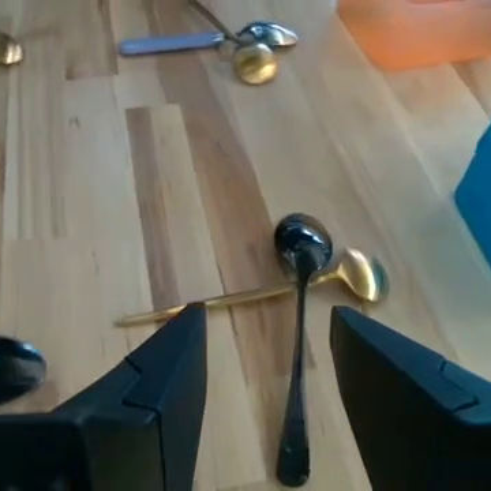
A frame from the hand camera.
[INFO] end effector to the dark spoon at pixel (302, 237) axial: 0.18 m
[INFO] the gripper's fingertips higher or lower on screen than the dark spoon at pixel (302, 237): lower
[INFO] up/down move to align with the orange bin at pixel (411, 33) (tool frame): up 0.10 m
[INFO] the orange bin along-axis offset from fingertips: 0.33 m
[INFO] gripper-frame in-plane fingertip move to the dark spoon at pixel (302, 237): right 0.03 m; down 0.04 m
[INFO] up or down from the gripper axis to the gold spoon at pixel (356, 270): down
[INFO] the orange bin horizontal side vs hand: right
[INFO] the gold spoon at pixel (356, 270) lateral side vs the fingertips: right
